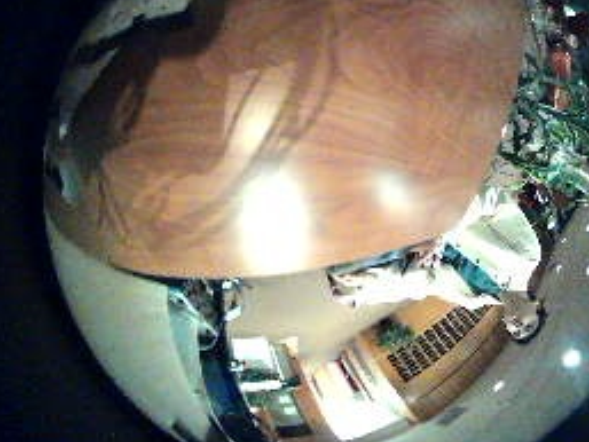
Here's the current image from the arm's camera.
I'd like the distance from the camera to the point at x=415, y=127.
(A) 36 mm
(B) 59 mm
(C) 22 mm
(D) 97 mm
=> D
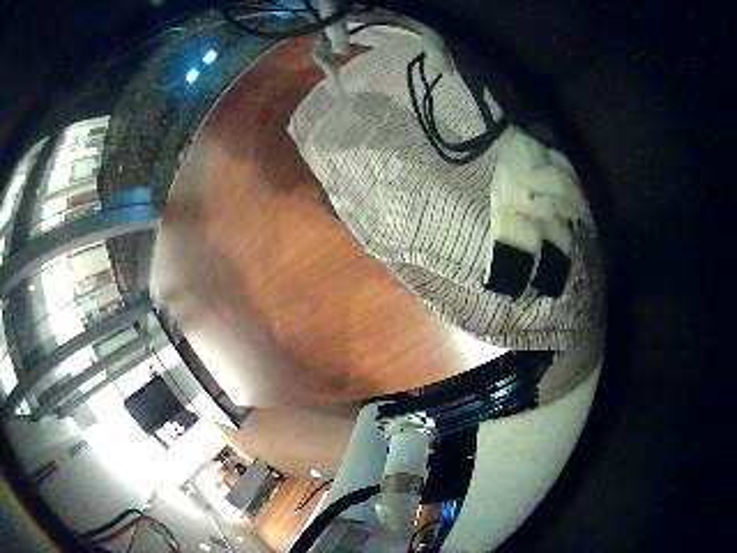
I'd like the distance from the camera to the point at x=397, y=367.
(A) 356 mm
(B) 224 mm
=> B
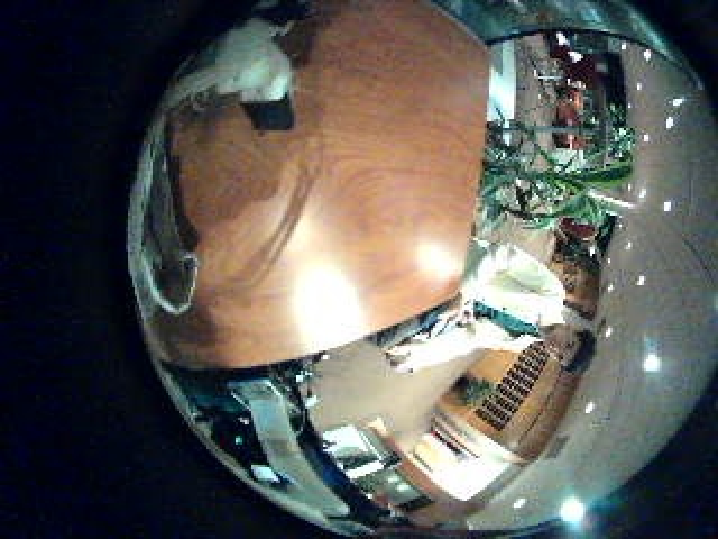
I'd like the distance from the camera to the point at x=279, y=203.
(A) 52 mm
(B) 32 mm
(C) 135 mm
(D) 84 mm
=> C
